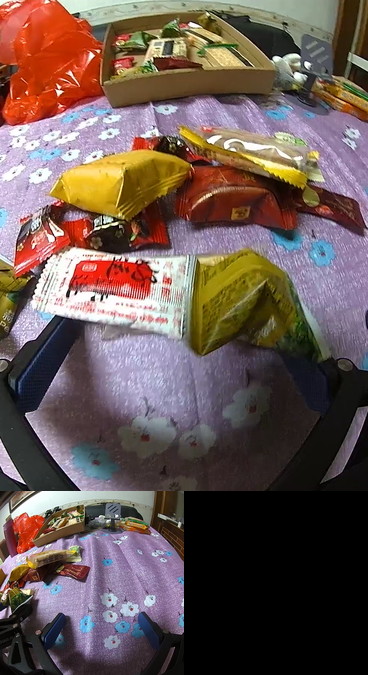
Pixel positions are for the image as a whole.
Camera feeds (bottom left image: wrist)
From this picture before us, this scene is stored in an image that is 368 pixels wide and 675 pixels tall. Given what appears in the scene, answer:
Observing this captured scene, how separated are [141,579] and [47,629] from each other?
0.499 ft

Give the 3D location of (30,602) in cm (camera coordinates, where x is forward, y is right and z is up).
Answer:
(13.3, -11.9, -3.4)

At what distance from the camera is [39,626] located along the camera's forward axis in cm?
10.3

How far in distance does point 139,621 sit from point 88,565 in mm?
127

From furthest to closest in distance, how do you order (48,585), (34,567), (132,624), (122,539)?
(122,539) > (48,585) > (34,567) > (132,624)

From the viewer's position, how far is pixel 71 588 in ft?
0.459

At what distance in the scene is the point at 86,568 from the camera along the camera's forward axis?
15.5 centimetres

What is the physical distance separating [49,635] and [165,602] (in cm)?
15.9

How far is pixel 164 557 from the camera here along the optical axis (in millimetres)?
157

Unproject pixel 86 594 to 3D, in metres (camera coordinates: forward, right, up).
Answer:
(0.125, -0.008, -0.017)

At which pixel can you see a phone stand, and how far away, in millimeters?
(112, 515), 243 millimeters

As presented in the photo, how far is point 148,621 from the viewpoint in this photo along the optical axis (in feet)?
0.237

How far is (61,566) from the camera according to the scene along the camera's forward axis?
16.4 cm

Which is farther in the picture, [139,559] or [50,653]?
[139,559]

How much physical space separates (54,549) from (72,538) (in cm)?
7.1

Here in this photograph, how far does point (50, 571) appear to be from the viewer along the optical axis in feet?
0.525

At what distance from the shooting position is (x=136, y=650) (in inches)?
2.77

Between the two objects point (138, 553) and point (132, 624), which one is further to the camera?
point (138, 553)
